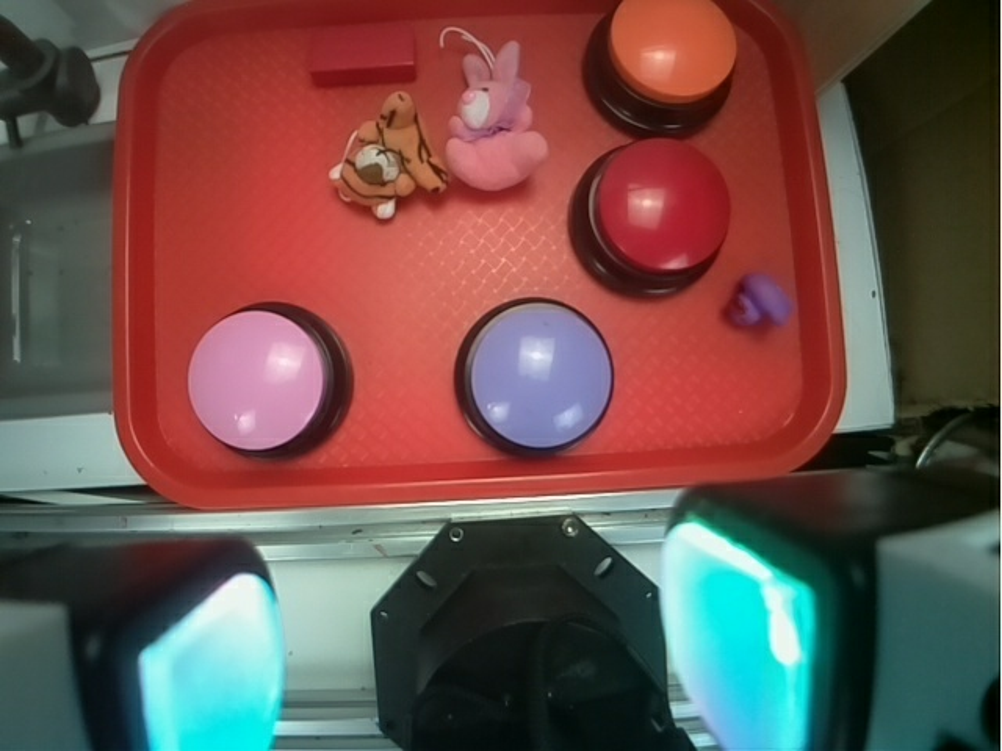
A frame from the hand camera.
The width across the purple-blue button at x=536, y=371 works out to 8 cm.
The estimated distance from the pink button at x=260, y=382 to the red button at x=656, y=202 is 22 cm.
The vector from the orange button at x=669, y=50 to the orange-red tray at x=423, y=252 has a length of 17 cm.
